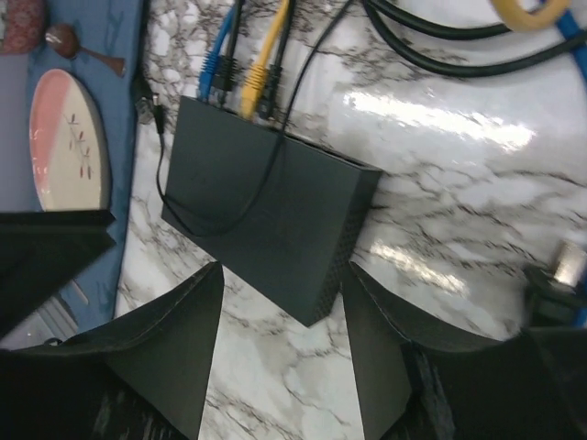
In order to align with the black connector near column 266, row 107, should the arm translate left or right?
left

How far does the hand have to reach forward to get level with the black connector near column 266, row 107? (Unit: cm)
11.7 cm

